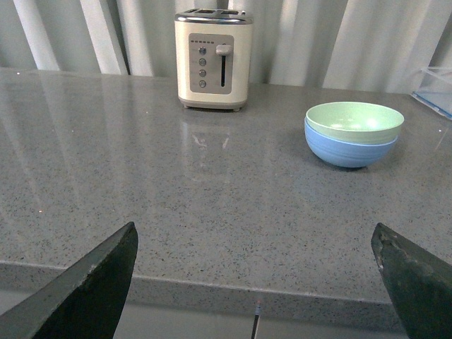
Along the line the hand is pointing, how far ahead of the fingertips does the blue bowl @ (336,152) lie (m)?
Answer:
Approximately 0.277 meters
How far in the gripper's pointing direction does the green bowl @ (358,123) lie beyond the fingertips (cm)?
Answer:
Approximately 36.4 centimeters
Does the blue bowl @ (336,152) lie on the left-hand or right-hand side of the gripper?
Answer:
Right
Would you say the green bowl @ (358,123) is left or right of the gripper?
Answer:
Right
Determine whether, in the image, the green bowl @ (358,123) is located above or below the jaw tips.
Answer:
Above
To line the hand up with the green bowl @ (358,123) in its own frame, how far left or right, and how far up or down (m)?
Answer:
Right: 0.210 meters, then down: 0.089 meters
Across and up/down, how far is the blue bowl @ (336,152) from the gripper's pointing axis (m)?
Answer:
Right: 0.146 meters, then down: 0.101 meters
